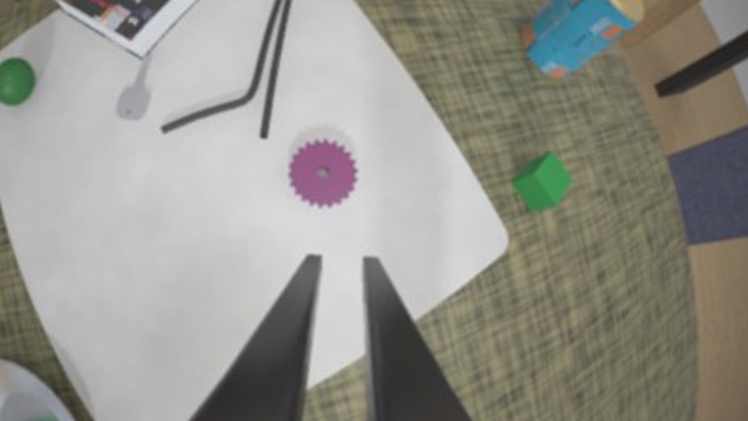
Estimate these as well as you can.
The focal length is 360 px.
Looking at the gripper, is the can at (583, 19) off to its left or its right? Tell me briefly.
Hmm, right.
sideways + vertical offset from gripper axis to the ball at (14, 82)
Answer in a sentence.
0.264 meters to the left and 0.073 meters up should do it.
Is the key at (134, 95) beyond where the jaws end up after a 0.099 meters advance along their pointing direction? Answer yes or no.
Yes.
Say whether the gear at (318, 184) is less than 0.09 meters from the pincer tips. Answer yes or no.
No.
Does the end effector need a leftward or rightward shift to align with the block at (543, 181)? Answer in a sentence.
For the block at (543, 181), it's right.
Robot self-check: advance 0.06 meters in gripper direction; still short of the block at (543, 181)? Answer yes or no.
Yes.
For alignment with the key at (134, 95), what lateral step should the arm take? Tell me briefly.
About 0.164 meters to the left.
Say which of the spot at (394, 70) and the plate at (30, 408) is closer to the gripper's fingertips. Tell me briefly.
closer: the spot at (394, 70)
